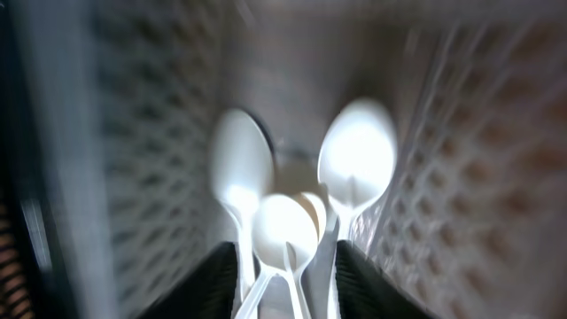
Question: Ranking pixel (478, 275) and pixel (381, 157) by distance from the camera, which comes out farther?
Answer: Pixel (478, 275).

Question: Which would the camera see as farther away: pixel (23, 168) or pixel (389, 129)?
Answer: Pixel (23, 168).

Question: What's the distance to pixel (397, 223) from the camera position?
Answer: ~0.178 m.

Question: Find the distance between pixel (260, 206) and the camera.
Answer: ~0.171 m.

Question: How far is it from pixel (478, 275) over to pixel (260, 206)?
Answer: ~0.149 m.

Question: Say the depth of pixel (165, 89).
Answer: ~0.161 m.

